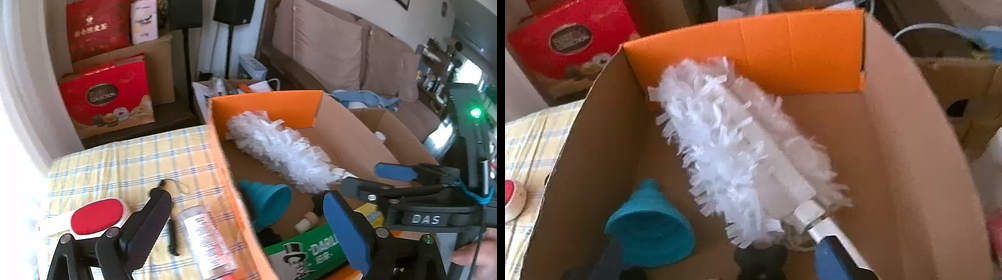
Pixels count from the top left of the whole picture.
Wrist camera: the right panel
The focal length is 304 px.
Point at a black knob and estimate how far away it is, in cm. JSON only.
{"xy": [760, 269], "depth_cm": 19.2}
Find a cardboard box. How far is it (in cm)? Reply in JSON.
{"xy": [913, 134], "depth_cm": 18.4}
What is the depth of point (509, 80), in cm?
53.6
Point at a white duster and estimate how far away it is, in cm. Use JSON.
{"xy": [745, 164], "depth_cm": 19.9}
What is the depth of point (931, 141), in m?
0.16
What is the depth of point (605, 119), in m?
0.26
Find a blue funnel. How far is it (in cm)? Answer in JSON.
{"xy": [652, 235], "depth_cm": 23.4}
